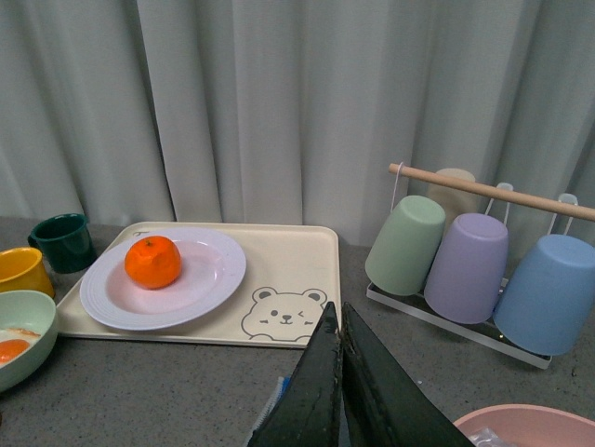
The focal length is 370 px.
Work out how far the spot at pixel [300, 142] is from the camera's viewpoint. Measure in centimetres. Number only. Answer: 57.9
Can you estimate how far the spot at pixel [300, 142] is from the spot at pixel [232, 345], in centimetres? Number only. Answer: 31.5
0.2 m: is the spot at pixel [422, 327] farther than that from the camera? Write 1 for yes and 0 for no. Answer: 1
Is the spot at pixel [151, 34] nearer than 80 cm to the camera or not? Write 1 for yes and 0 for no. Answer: 1
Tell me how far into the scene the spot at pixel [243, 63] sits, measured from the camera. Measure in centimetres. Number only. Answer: 49.4
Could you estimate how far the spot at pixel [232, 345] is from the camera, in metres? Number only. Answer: 0.447
